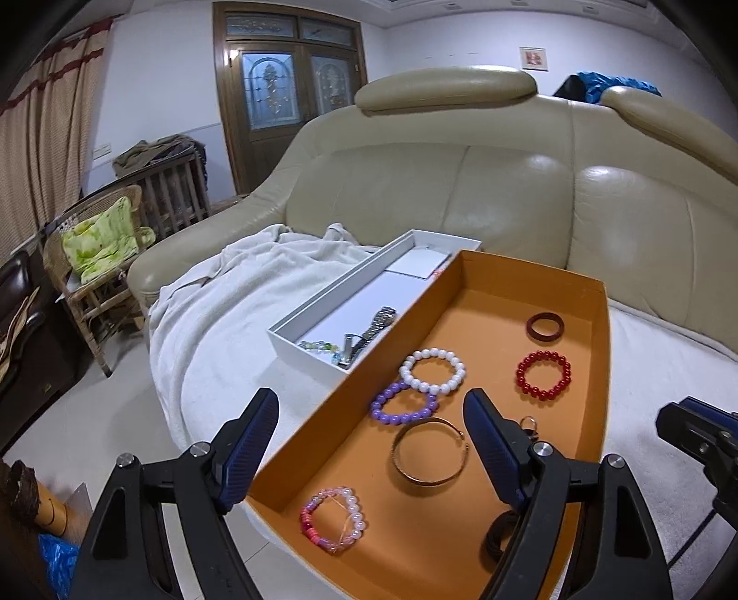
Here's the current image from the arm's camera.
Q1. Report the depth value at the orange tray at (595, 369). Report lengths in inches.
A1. ~8 inches.

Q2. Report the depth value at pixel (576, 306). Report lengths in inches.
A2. ~11 inches.

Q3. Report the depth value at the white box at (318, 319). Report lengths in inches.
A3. ~15 inches.

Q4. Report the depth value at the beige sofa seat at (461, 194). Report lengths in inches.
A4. ~19 inches.

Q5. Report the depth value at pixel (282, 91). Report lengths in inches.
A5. ~90 inches.

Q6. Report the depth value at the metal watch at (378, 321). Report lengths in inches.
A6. ~14 inches.

